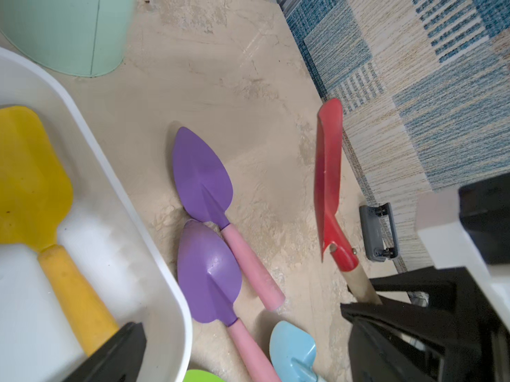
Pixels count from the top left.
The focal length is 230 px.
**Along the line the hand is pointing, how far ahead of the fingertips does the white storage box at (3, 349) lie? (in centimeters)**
3.2 cm.

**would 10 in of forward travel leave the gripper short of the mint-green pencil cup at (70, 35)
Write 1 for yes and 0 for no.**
0

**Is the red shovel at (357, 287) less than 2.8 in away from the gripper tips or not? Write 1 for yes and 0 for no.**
0

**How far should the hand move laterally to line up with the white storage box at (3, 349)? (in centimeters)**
16.0 cm to the left.

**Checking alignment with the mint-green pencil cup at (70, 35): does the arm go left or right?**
Left.

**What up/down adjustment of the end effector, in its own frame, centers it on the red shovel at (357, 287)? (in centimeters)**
4.8 cm down.

